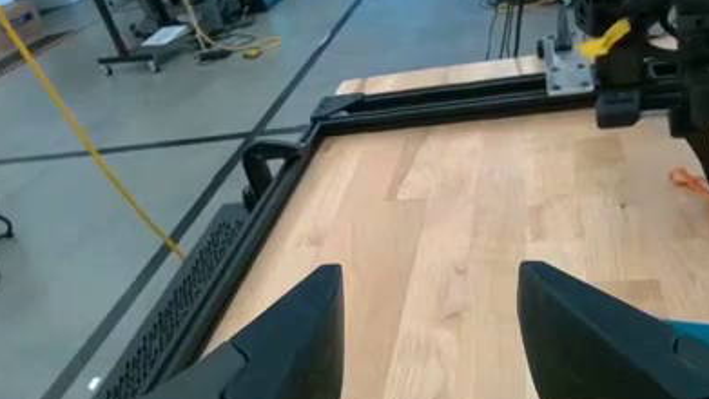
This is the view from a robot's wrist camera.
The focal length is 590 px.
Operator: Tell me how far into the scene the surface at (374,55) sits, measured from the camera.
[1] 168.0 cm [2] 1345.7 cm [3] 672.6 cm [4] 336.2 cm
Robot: [4]
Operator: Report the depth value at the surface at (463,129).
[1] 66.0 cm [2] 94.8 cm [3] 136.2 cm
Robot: [1]
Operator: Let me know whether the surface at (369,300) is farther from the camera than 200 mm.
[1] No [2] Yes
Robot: [2]
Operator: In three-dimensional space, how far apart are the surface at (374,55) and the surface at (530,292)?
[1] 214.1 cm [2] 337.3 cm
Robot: [2]
